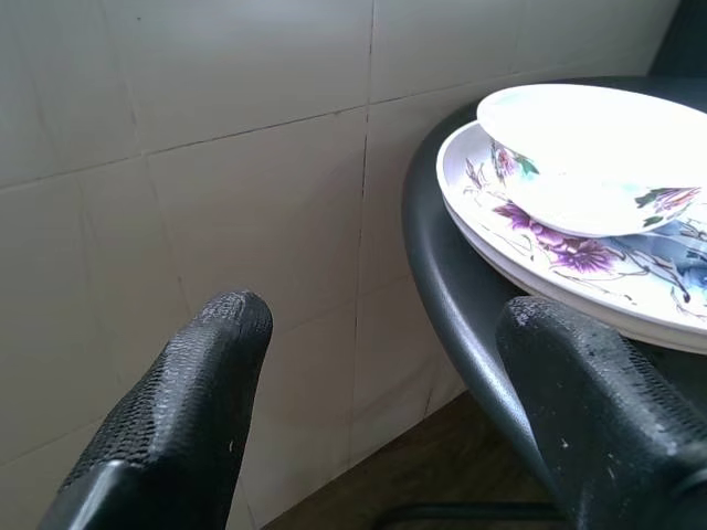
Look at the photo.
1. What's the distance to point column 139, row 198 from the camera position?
approximately 30.8 cm
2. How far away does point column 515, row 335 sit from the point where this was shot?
approximately 9.5 cm
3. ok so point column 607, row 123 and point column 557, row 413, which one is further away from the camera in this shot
point column 607, row 123
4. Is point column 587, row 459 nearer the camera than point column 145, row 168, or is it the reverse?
point column 587, row 459
